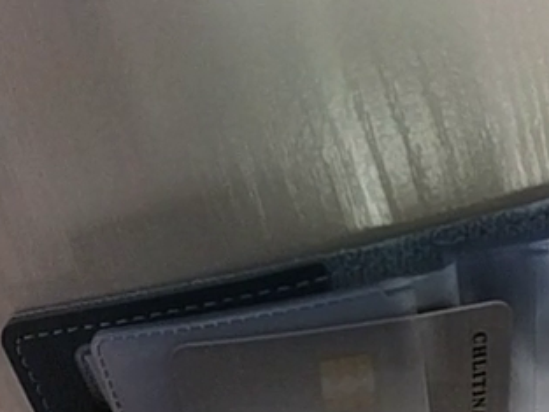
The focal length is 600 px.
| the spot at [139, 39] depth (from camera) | 3.3 in |
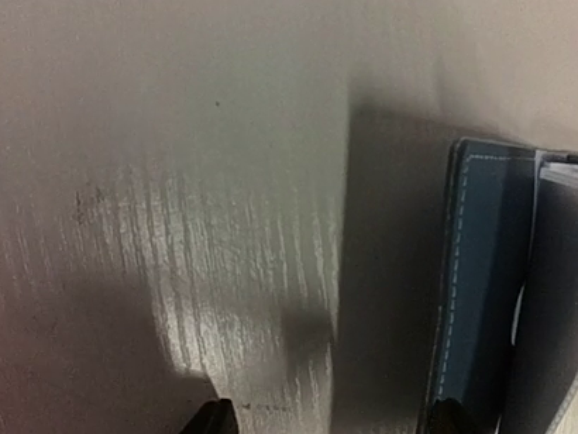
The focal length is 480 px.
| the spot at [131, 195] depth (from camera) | 3.4 in |
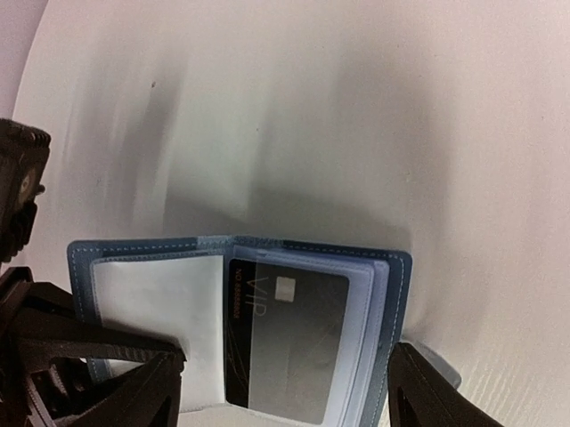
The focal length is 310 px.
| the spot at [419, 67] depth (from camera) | 5.0 in |
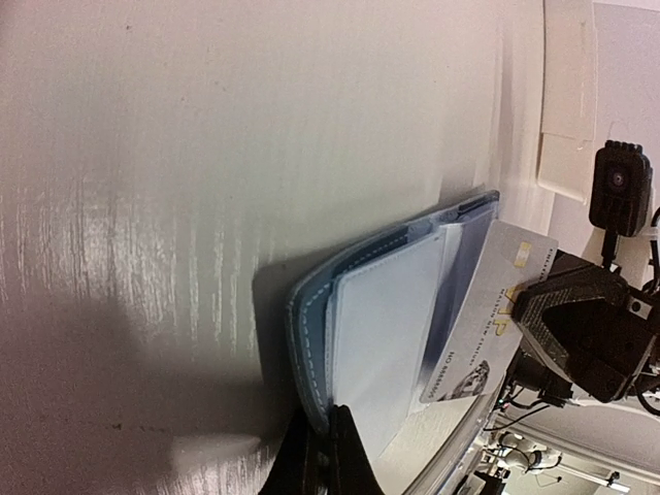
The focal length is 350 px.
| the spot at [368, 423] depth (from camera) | 4.3 in |
